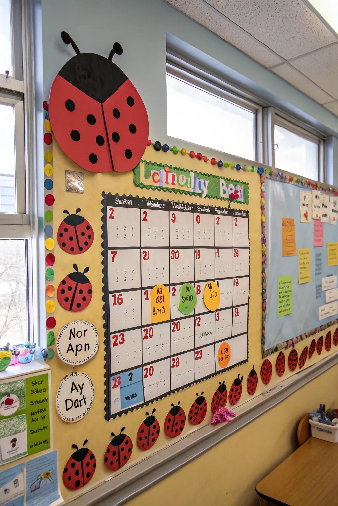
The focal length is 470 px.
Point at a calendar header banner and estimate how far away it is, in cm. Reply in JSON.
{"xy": [189, 182], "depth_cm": 216.2}
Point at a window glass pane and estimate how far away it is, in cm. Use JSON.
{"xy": [208, 119], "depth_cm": 251.8}
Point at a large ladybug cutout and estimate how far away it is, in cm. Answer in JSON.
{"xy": [98, 112], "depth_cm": 179.7}
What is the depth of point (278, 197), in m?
2.782
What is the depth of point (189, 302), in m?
2.159
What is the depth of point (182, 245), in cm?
212.8
